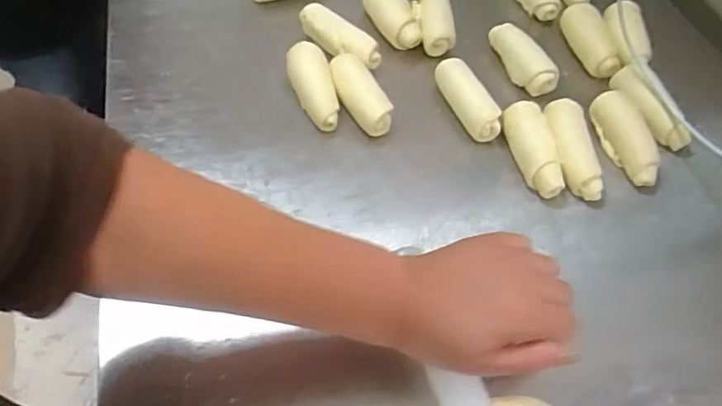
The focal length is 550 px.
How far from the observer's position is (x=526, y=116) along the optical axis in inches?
19.50

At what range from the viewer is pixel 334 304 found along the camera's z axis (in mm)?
311

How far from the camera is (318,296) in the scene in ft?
1.005

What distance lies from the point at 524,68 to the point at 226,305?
390 mm

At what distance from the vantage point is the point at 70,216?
23.0 centimetres

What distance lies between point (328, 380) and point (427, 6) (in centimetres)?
40.6

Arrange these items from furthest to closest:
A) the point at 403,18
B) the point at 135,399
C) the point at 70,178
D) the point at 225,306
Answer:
the point at 403,18 > the point at 135,399 > the point at 225,306 > the point at 70,178

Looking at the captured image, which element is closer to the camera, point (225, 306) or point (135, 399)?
point (225, 306)

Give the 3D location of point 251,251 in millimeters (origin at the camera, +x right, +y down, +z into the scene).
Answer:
(-57, 25, 283)

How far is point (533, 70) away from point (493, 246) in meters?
0.260

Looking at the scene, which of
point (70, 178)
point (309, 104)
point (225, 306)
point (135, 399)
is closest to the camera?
point (70, 178)

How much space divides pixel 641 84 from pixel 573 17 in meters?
0.122

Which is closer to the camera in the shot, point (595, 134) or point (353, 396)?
point (353, 396)

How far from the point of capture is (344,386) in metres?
0.373

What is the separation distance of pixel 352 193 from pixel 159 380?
0.690ft

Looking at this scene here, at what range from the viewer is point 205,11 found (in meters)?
0.603

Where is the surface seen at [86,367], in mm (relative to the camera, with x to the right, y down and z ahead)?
(-631, 378, 1252)

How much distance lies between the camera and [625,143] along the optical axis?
1.637ft

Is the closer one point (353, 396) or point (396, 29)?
point (353, 396)

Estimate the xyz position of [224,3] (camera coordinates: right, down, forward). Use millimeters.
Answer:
(-152, -221, 605)

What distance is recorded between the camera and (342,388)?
1.222 feet

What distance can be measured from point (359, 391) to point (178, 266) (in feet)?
0.546

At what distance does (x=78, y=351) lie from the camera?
49.67 inches
